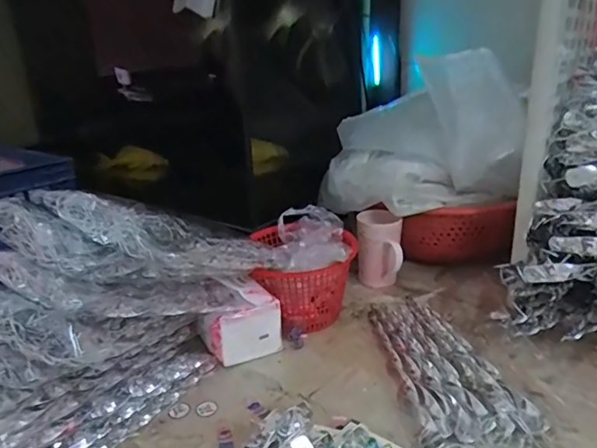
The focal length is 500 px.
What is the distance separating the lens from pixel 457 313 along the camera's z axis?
0.80 meters

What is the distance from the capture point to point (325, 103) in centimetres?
137.2

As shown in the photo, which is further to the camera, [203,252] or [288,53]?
[288,53]

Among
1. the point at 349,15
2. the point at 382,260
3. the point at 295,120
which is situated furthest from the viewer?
the point at 295,120

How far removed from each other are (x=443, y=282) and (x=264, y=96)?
686mm

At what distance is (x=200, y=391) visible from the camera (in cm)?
65.8

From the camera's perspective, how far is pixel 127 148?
1.56 meters

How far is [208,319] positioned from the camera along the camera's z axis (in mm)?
735

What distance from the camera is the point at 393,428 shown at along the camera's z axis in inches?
22.44

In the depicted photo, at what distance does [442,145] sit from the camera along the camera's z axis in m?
0.94

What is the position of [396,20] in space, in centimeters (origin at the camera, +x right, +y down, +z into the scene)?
(26.8, -55.9, 137.2)

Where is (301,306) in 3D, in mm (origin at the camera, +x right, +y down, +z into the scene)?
(4, 126, 762)

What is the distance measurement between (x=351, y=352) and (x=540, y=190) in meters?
0.37

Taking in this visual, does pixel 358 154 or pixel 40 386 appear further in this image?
pixel 358 154

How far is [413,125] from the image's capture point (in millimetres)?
1011

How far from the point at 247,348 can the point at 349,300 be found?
22.4 cm

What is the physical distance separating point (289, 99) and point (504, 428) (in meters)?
0.98

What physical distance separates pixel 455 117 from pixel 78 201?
0.69m

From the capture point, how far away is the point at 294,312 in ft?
2.50

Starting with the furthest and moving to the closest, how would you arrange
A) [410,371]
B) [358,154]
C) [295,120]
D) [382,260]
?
1. [295,120]
2. [358,154]
3. [382,260]
4. [410,371]

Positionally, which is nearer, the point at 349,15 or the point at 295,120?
the point at 349,15

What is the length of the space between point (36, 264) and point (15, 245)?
0.04 meters

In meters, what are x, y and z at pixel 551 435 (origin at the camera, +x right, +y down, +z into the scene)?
(0.283, 0.237, 0.557)
